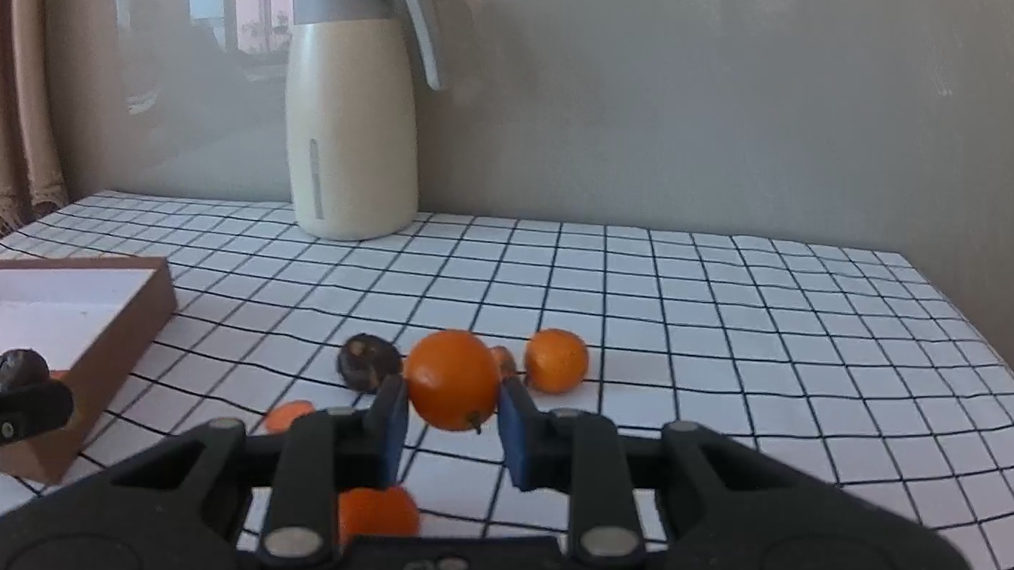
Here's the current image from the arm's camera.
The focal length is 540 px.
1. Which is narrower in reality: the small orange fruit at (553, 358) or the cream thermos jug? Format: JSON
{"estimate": "small orange fruit"}
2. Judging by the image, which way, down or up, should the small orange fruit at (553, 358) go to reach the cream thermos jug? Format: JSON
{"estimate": "up"}
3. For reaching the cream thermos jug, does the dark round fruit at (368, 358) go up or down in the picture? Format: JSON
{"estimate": "up"}
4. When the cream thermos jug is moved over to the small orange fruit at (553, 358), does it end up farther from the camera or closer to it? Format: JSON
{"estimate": "closer"}
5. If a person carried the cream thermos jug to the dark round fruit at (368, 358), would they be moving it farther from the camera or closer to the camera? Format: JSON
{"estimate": "closer"}
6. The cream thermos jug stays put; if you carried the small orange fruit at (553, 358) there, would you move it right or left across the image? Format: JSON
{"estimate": "left"}
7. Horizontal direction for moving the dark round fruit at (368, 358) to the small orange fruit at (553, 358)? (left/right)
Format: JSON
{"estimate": "right"}
